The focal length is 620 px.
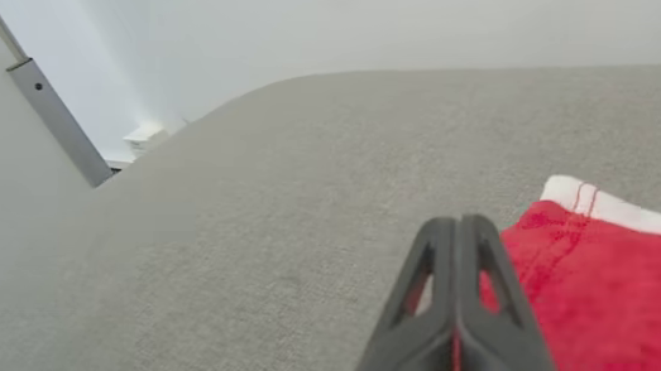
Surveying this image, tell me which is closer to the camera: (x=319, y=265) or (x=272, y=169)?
(x=319, y=265)

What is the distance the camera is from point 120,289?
38.2 cm

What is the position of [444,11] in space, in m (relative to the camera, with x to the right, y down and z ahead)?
(0.114, -0.177, 0.623)

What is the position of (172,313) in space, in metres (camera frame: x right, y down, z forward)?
(-0.077, 0.064, 0.339)

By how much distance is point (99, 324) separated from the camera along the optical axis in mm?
359

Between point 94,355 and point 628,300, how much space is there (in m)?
0.255

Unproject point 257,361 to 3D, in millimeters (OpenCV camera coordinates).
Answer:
(-30, 75, 282)

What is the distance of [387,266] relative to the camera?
30.2 centimetres

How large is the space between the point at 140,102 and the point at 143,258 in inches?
30.82

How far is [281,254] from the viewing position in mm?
346

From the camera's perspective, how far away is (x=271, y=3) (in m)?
0.792

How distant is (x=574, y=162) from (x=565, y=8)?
0.267 m

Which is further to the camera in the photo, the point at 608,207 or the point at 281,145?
the point at 281,145

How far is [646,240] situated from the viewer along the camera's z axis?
254 mm

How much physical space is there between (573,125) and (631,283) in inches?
5.72

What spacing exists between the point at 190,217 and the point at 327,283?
0.499ft

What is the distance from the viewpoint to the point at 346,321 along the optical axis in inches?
10.97

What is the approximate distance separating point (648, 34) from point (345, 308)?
383mm

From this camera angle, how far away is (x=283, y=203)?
397 millimetres

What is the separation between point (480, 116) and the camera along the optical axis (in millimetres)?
411
